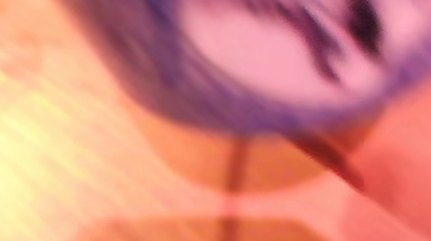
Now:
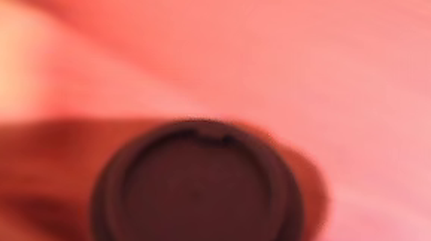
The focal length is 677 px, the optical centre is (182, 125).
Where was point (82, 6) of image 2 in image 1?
[410, 191]
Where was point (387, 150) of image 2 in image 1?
out of view
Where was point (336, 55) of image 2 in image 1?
out of view
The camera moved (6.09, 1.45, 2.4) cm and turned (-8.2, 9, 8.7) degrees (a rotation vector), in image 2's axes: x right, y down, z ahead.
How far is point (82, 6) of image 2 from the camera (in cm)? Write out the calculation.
Match in image 1: (410, 191)
Lens distortion: small
With the camera's turn undone = (410, 191) rotated by (8.2, -9, -8.7) degrees = (297, 67)
Parallax in x = 297 - 82 = 215 px
Pixels from centre = 297 - 182 = 115 px
Depth = (focal length × move right - pixels from centre × move ahead) / parallax = (677 × 6.09 - 115 × 2.4) / 215 = (4122.93 - 276) / 215 = 3846.93 / 215 = 17.9 cm
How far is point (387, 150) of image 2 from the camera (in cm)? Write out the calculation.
Match in image 1: out of view, so can't triangulate
Depth by eye ≈ 15.7 cm
